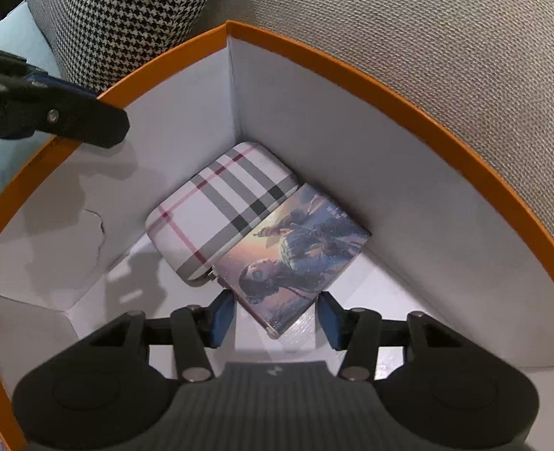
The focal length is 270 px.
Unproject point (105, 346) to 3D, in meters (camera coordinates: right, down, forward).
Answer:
(-0.052, 0.036, 0.063)

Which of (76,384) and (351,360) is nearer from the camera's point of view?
(76,384)

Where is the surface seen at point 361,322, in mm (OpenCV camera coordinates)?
(29, 33, 84)

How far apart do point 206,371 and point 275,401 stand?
0.019 meters

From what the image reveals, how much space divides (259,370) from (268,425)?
0.018 meters

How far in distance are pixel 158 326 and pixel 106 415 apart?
0.159ft

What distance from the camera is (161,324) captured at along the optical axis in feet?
0.278

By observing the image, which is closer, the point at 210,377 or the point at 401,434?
the point at 401,434

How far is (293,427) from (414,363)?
36mm

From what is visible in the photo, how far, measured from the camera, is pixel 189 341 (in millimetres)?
70

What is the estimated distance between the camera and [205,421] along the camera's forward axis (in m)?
0.039

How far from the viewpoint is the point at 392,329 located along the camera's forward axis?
0.275ft

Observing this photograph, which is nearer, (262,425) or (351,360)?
(262,425)

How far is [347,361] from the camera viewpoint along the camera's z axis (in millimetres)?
62

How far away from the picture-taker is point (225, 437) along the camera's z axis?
0.036 meters

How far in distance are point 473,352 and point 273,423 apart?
0.056m

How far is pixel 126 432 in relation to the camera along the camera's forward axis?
33 mm

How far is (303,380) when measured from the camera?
5.4cm

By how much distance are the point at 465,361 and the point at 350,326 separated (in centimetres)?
4.6

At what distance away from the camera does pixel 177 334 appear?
0.246 ft

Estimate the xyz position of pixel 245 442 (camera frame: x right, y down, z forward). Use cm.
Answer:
(-0.5, 3.7, 3.5)
